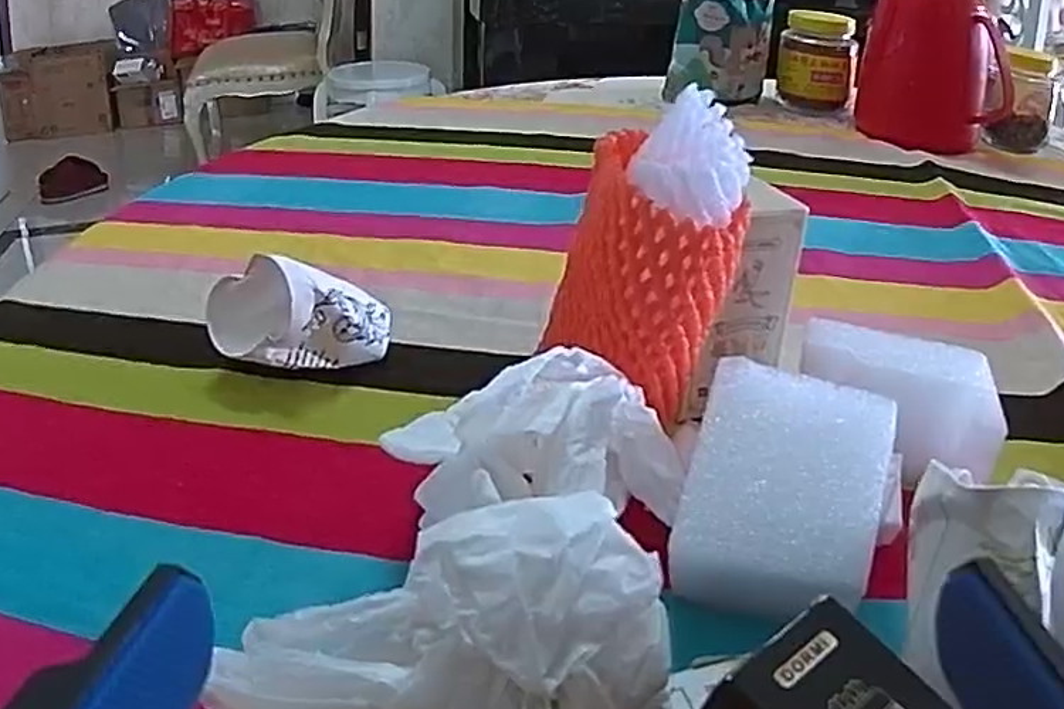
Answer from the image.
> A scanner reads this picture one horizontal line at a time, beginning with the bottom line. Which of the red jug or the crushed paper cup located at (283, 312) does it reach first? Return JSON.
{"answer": "the crushed paper cup"}
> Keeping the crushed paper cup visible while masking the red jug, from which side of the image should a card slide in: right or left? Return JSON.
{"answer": "right"}
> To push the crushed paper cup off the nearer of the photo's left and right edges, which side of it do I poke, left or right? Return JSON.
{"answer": "right"}
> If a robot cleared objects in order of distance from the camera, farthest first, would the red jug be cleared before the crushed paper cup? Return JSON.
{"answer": "yes"}
